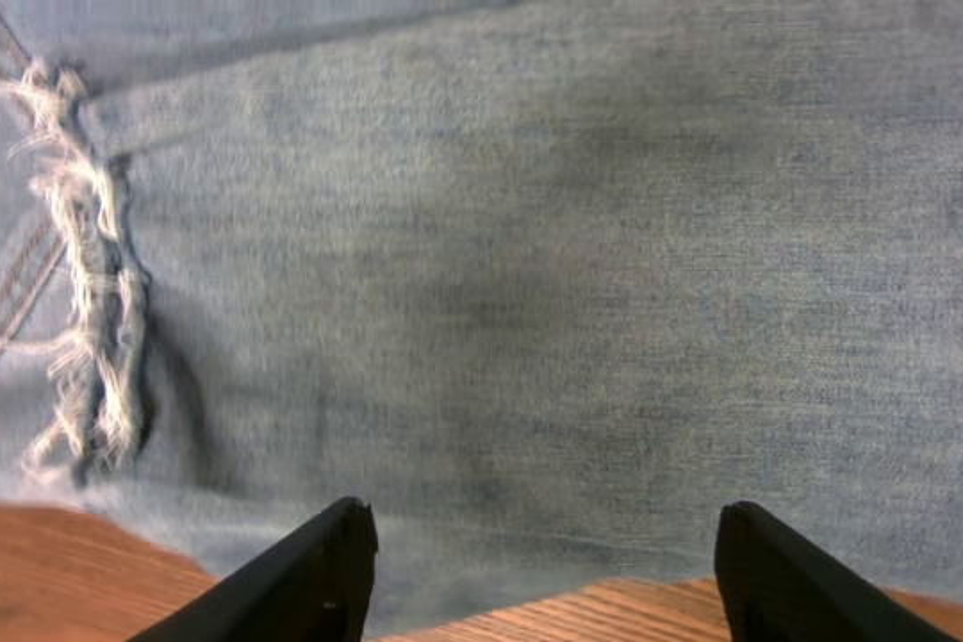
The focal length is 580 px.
[request] What movement along the gripper's own three axes takes its tips to the jeans at [601, 268]?
[reply] 18 millimeters to the right, 8 millimeters up and 105 millimeters forward, relative to the hand.
[request] What's the spacing between the jaw tips and the frayed hem at [86, 305]?
[reply] Something like 194 millimeters.
